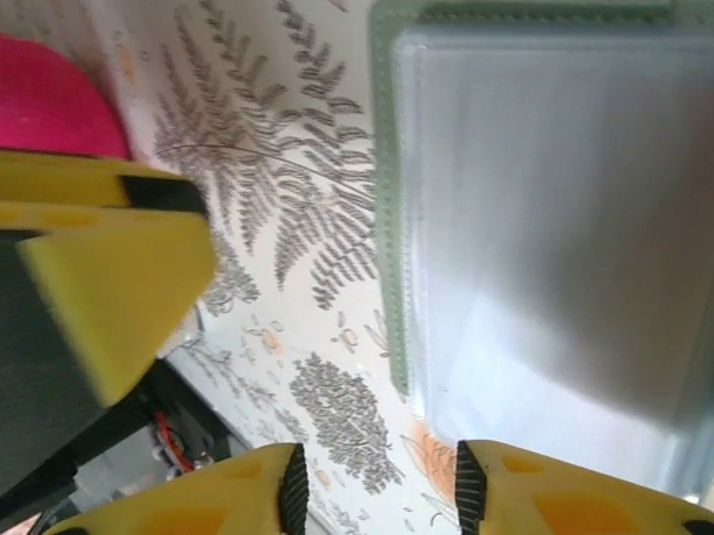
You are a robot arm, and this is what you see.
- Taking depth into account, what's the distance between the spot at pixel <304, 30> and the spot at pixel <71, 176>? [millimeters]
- The distance of the spot at pixel <304, 30> from the spot at pixel <71, 176> is about 71 millimeters.
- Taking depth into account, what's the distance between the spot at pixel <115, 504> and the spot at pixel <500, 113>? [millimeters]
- The distance of the spot at pixel <115, 504> from the spot at pixel <500, 113> is about 84 millimeters.
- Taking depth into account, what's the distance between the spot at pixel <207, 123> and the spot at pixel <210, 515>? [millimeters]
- The distance of the spot at pixel <207, 123> from the spot at pixel <210, 515> is about 140 millimeters.
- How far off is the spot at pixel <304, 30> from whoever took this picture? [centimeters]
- From where the picture was taken, the spot at pixel <304, 30> is about 12.8 centimeters away.
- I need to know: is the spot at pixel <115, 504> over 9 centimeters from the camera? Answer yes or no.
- no
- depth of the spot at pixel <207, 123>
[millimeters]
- The estimated depth of the spot at pixel <207, 123> from the camera is 180 millimeters.
